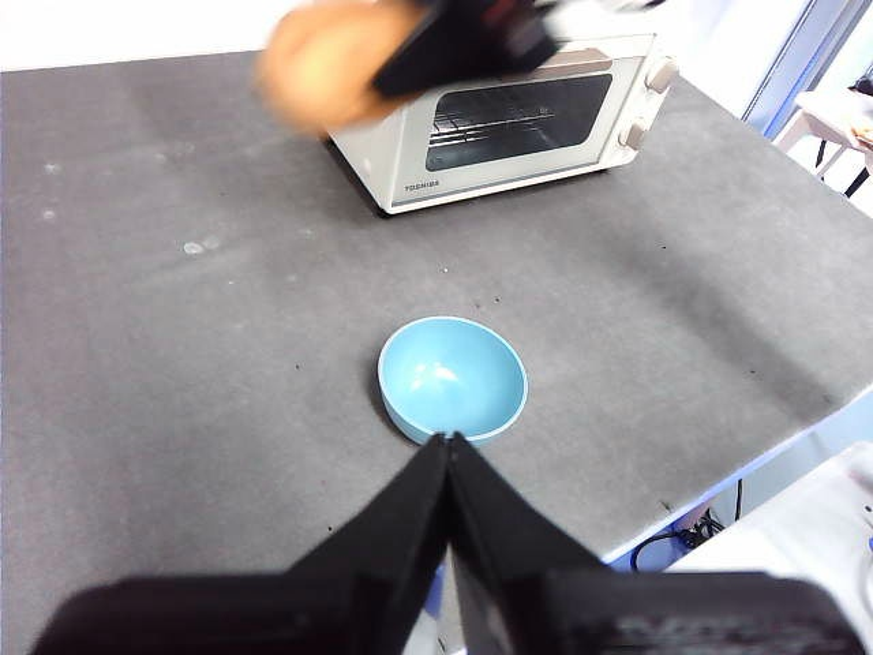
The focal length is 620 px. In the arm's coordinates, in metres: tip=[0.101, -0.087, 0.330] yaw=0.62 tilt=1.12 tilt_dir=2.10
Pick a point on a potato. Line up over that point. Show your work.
Potato: at (329, 70)
Where the gripper would land: below the image
Gap right in the image ≈ -0.047 m
Gap up in the image ≈ 0.189 m
Image right, in the arm's axes = (cos(yaw), sin(yaw)) = (cos(0.62), sin(0.62)) = (0.814, 0.581)
Image up, in the arm's axes = (-sin(yaw), cos(yaw)) = (-0.581, 0.814)
Move = gap right · image right + gap up · image up = -0.047 · (0.814, 0.581) + 0.189 · (-0.581, 0.814) = (-0.148, 0.127) m
Target = tip + move = (0.101, -0.087) + (-0.148, 0.127) = (-0.047, 0.040) m
Distance to move = √((-0.148)² + 0.127²) = 0.195 m
Lined up before the move (within 0.02 m)? 0.195 ≥ 0.02, so no
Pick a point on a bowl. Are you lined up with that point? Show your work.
Bowl: at (450, 378)
Where the gripper would land: below the image
Gap right in the image ≈ 0.059 m
Gap up in the image ≈ 0.276 m
Image right, in the arm's axes = (cos(yaw), sin(yaw)) = (cos(0.62), sin(0.62)) = (0.814, 0.581)
Image up, in the arm's axes = (-sin(yaw), cos(yaw)) = (-0.581, 0.814)
Move = gap right · image right + gap up · image up = 0.059 · (0.814, 0.581) + 0.276 · (-0.581, 0.814) = (-0.112, 0.259) m
Target = tip + move = (0.101, -0.087) + (-0.112, 0.259) = (-0.011, 0.172) m
Distance to move = √((-0.112)² + 0.259²) = 0.282 m
Lined up (within 0.02 m)? 0.282 ≥ 0.02, so no
